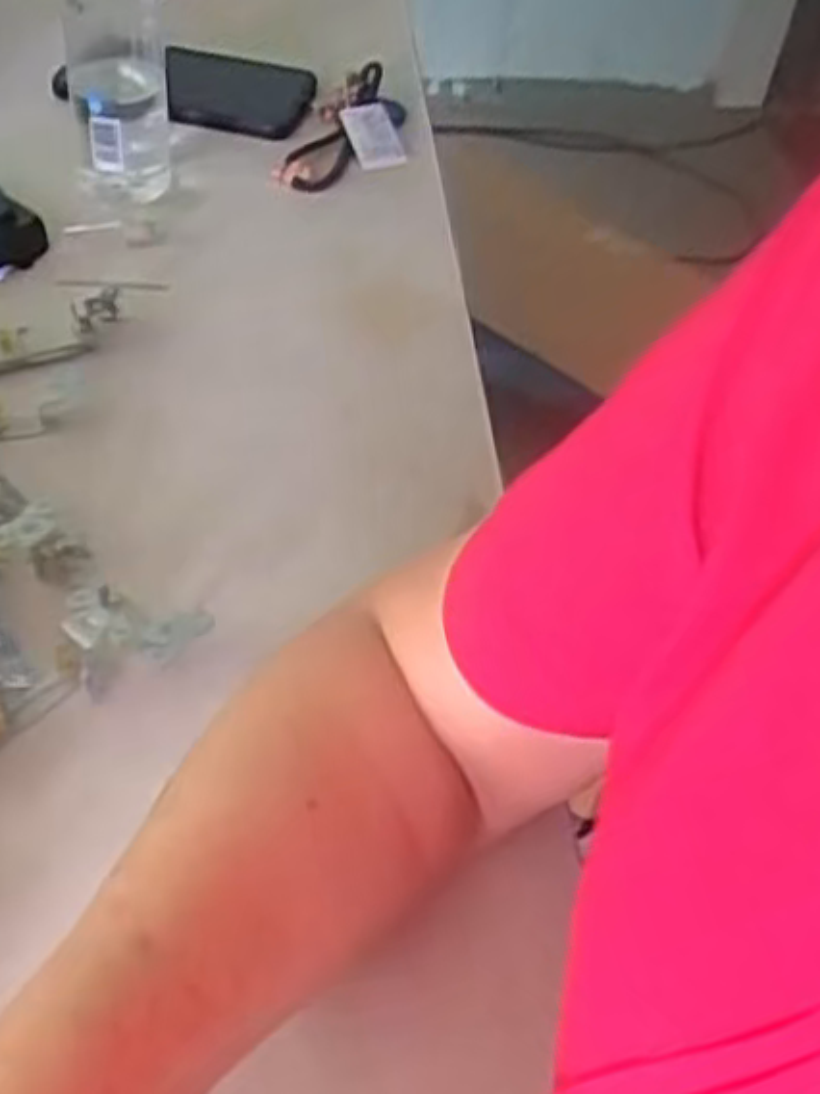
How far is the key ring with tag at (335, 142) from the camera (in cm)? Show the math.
Opposite edges: (273, 175), (382, 81)
Actual size ≈ 9.0 cm
Size in pixels = √((382 - 273)² + (175 - 81)²) = 144 px
Focal length ≈ 1230 px
Distance from the camera = focal length × actual size / size in pixels = 1230 × 9.0 / 144 = 76.9 cm
